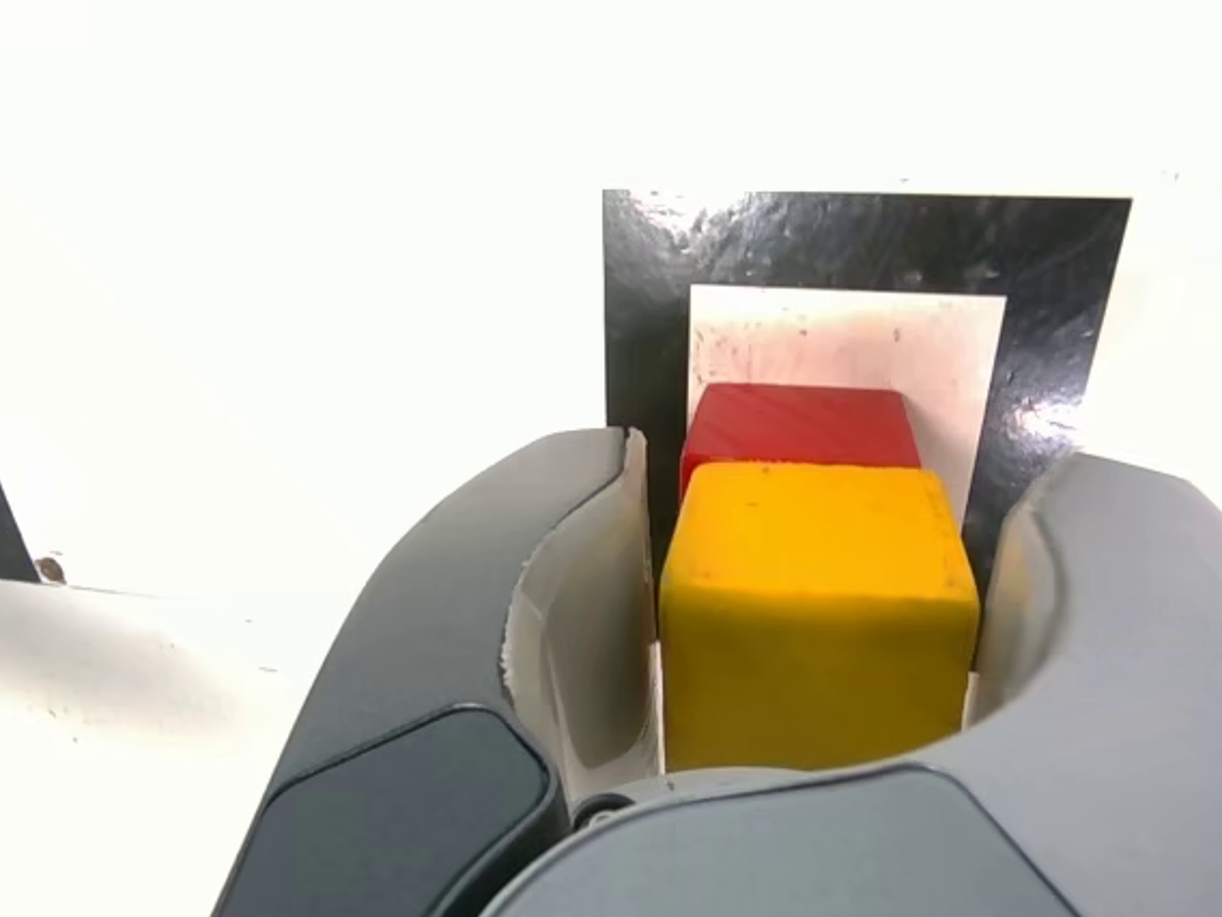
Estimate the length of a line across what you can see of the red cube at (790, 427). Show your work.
Actual size ~ 4.3 cm
Edges: (688, 434), (912, 419)
Size in pixels = sqrt((912 - 688)**2 + (434 - 419)**2) = 225 px
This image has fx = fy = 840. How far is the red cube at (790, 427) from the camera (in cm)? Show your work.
Distance = focal length * actual size / size in pixels = 840 * 4.3 / 225 = 16.1 cm
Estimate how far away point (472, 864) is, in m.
0.062
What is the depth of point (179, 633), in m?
0.242
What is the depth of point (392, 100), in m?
0.166
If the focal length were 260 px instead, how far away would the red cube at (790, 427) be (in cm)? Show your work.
Distance = focal length * actual size / size in pixels = 260 * 4.3 / 225 = 5.0 cm
